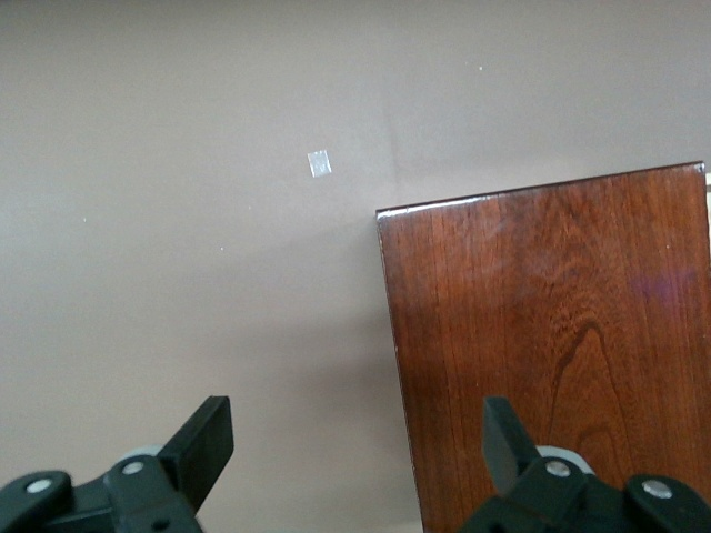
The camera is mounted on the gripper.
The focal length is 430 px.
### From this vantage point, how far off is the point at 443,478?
36.0 cm

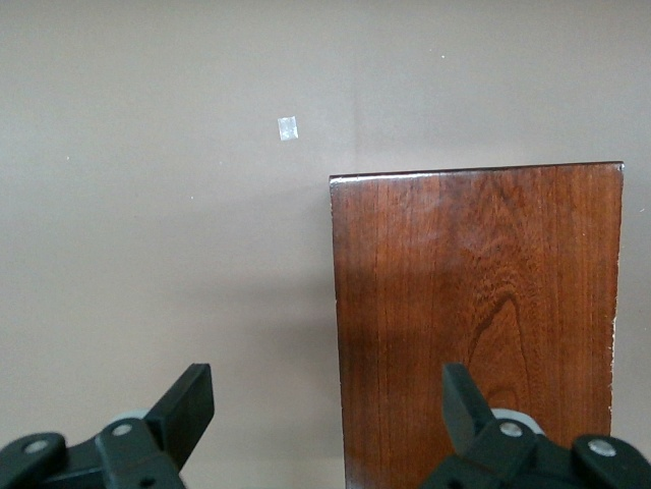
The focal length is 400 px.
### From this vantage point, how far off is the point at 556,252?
35.0 cm

